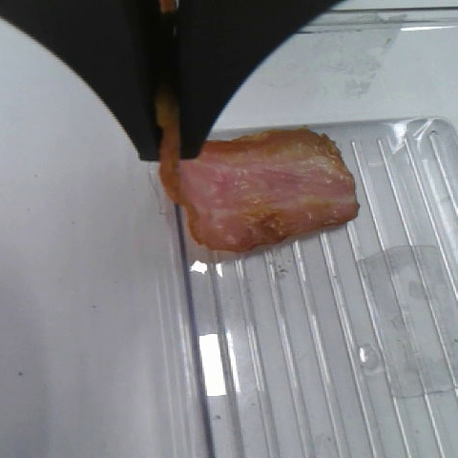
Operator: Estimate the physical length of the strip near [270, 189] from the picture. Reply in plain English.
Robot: Around 6.5 cm long.
